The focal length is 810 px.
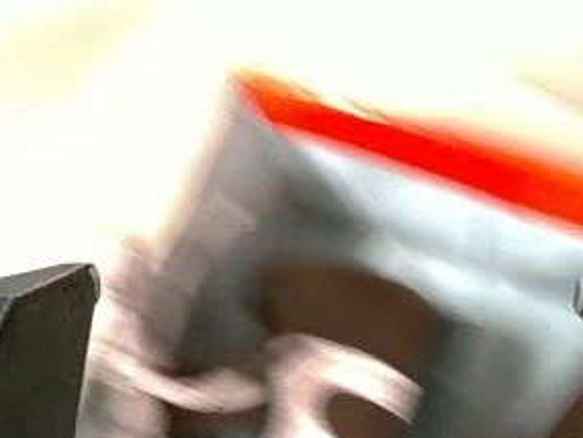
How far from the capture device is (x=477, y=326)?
0.212 m

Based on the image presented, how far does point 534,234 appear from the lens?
20.3 centimetres

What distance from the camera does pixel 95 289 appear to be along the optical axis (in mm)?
104

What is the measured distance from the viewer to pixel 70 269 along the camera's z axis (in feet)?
0.313

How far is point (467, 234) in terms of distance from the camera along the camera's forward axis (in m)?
0.214

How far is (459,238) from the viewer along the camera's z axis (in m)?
0.216

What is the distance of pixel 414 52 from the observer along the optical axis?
1.036ft

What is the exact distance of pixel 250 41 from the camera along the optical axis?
0.332 meters

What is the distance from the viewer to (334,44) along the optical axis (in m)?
0.324
